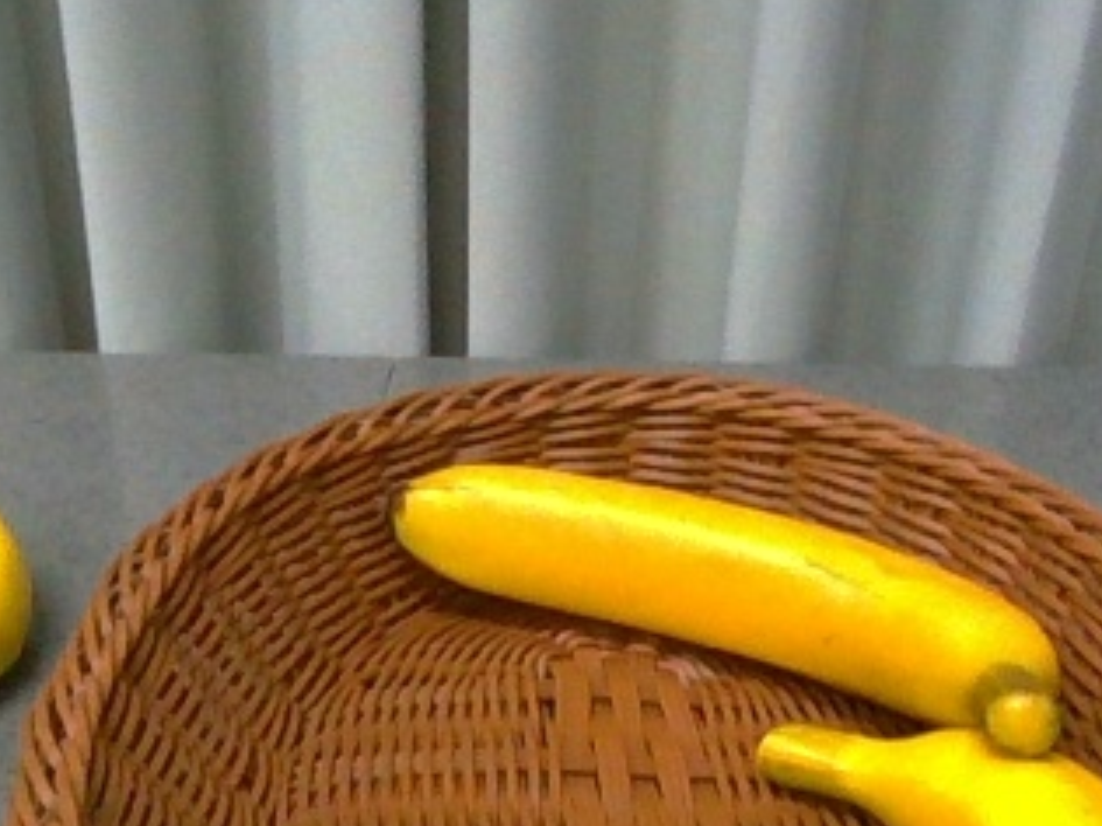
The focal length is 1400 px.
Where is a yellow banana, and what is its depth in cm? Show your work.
Location: (858, 614)
Opposite edges: (410, 484), (1059, 681)
Apparent size = √((1059 - 410)² + (681 - 484)²) = 678 px
Real size ≈ 17.7 cm
Depth = focal length · real size / apparent size = 1400 · 17.7 / 678 = 36.5 cm
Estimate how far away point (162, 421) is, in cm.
56.9
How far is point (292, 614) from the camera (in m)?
0.379
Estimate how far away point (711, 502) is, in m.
0.385
